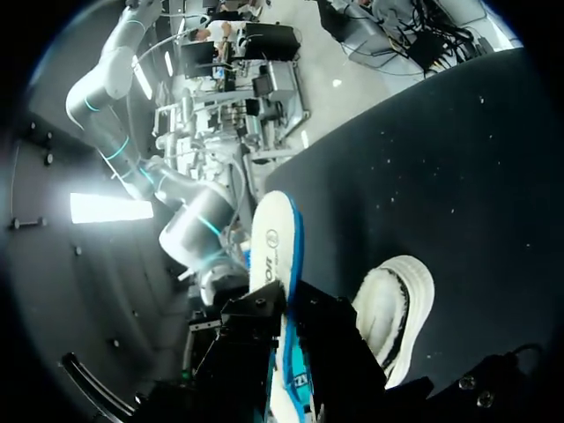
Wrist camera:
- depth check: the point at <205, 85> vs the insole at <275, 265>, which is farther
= point at <205, 85>
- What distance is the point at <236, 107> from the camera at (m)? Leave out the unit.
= 3.16
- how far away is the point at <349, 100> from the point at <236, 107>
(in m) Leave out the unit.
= 2.90
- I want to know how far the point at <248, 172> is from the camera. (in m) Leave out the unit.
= 1.23
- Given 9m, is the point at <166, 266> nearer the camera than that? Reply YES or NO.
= YES
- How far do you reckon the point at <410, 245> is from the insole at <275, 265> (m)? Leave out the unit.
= 0.15
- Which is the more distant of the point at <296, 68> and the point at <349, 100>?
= point at <296, 68>
